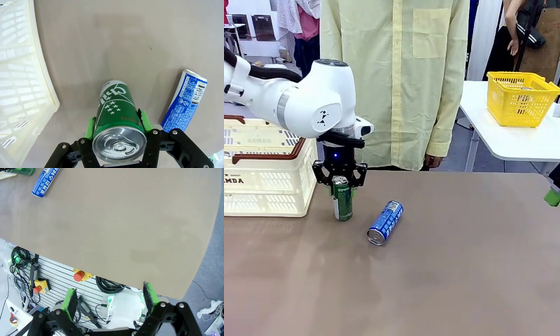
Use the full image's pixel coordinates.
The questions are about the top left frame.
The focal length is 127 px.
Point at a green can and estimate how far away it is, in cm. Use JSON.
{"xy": [117, 105], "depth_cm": 13.3}
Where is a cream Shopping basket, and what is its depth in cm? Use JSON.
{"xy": [21, 70], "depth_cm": 14.8}
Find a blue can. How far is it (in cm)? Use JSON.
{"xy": [185, 101], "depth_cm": 19.1}
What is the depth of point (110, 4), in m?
0.181
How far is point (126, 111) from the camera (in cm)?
12.4
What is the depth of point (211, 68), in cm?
21.5
